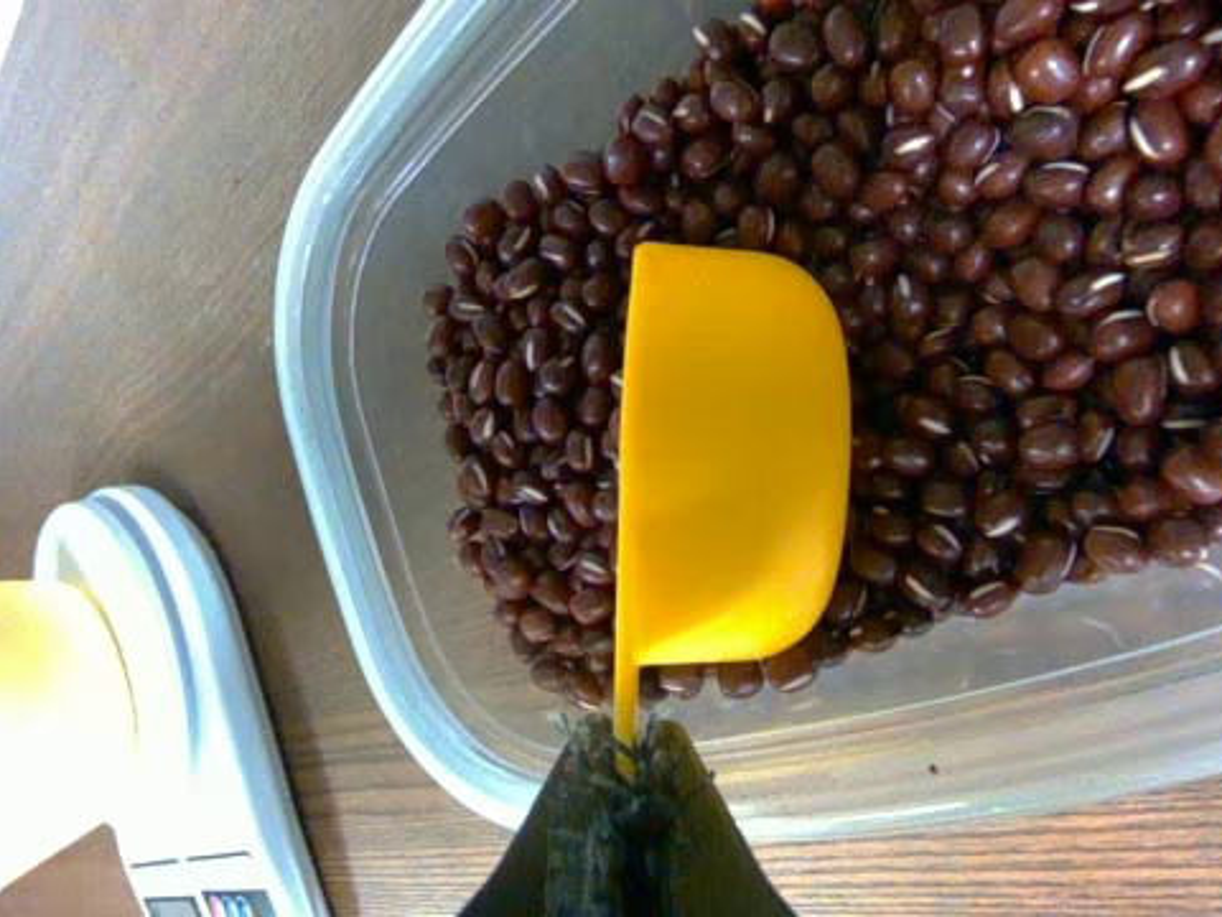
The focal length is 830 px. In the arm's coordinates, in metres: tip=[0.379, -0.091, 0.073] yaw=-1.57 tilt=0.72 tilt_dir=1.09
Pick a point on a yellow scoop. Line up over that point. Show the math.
Yellow scoop: pixel (737, 408)
Spot straight below the gripper: (770, 681)
Offset right in the image ≈ 0.002 m
Offset up in the image ≈ 0.039 m
Image right, in the arm's axes = (cos(yaw), sin(yaw)) = (cos(-1.57), sin(-1.57)) = (0.001, -1.000)
Image up, in the arm's axes = (-sin(yaw), cos(yaw)) = (1.000, 0.001)
Move = offset right * image right + offset up * image up = 0.002 * (0.001, -1.000) + 0.039 * (1.000, 0.001) = (0.039, -0.002) m
Target = tip + move = (0.379, -0.091) + (0.039, -0.002) = (0.418, -0.093) m
Length of the move = sqrt(0.039^2 + (-0.002)^2) = 0.039 m
Lined up before the move (within 0.02 m)? 0.039 >= 0.02, so no
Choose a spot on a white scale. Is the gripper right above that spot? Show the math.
White scale: pixel (210, 839)
Spot straight below the gripper: (770, 681)
Offset right in the image ≈ -0.266 m
Offset up in the image ≈ -0.143 m
Image right, in the arm's axes = (cos(yaw), sin(yaw)) = (cos(-1.57), sin(-1.57)) = (0.001, -1.000)
Image up, in the arm's axes = (-sin(yaw), cos(yaw)) = (1.000, 0.001)
Move = offset right * image right + offset up * image up = -0.266 * (0.001, -1.000) + (-0.143) * (1.000, 0.001) = (-0.143, 0.266) m
Target = tip + move = (0.379, -0.091) + (-0.143, 0.266) = (0.236, 0.175) m
Length of the move = sqrt((-0.143)^2 + 0.266^2) = 0.302 m
Lined up (within 0.02 m)? 0.302 >= 0.02, so no
